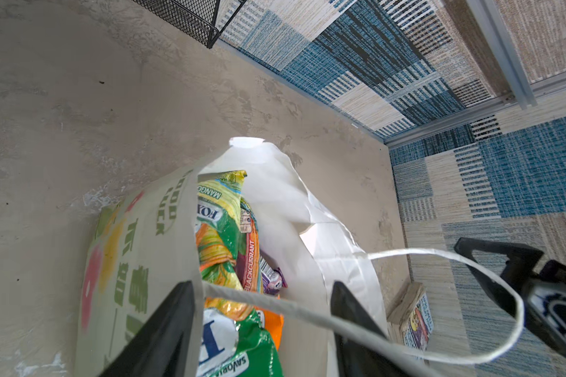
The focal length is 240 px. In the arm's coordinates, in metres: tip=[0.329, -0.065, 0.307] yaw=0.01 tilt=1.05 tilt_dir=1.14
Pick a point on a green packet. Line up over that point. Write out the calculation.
Green packet: at (239, 355)
Where the gripper would land: (259, 296)
Error right in the picture ≈ 0.057 m (measured in the arm's xy plane; from this camera angle, the point appears left of the landing spot)
Error up in the picture ≈ -0.043 m
Picture right, in the arm's axes = (cos(yaw), sin(yaw)) = (cos(0.01), sin(0.01)) = (1.000, 0.010)
Picture up, in the arm's axes = (-sin(yaw), cos(yaw)) = (-0.010, 1.000)
Move = error right × picture right + error up × picture up = 0.057 × (1.000, 0.010) + (-0.043) × (-0.010, 1.000) = (0.057, -0.042) m
New position = tip + move = (0.329, -0.065) + (0.057, -0.042) = (0.386, -0.107) m
Distance to move = √(0.057² + (-0.042)²) = 0.071 m
Lined up before moving (within 0.02 m)? 0.071 ≥ 0.02, so no
